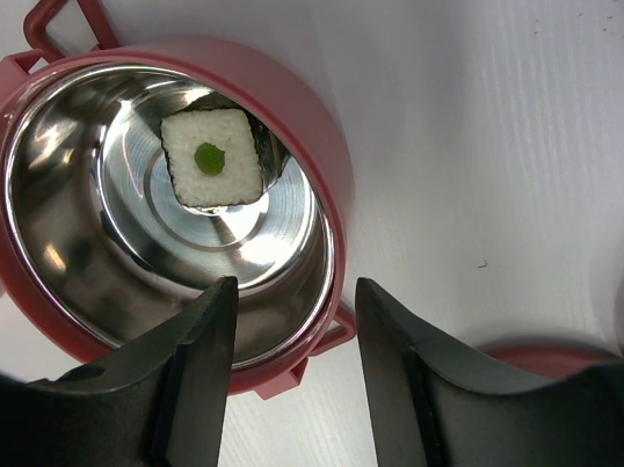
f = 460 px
<question>what depth is the white rice square at pixel (212, 155) at
(in millimetres) Reply in plain English.</question>
<answer>Somewhere near 187 millimetres.</answer>
<question>please estimate depth for pixel (268, 245)
(in millimetres) Reply in plain English.</question>
<answer>The depth is 229 millimetres.</answer>
<question>distance from camera to pixel (459, 189)? (in millimetres) Reply in plain English.</question>
<answer>It's 208 millimetres away.</answer>
<question>Say the depth of pixel (556, 118). (in millimetres) Reply in plain English.</question>
<answer>Roughly 189 millimetres from the viewpoint.</answer>
<question>What's the distance from my viewpoint to pixel (374, 19)? (in millimetres) Reply in plain English.</question>
<answer>Its depth is about 181 millimetres.</answer>
<question>Is pixel (583, 242) or is pixel (358, 400) the farther one from the camera? Reply in plain English.</question>
<answer>Pixel (358, 400) is deeper.</answer>
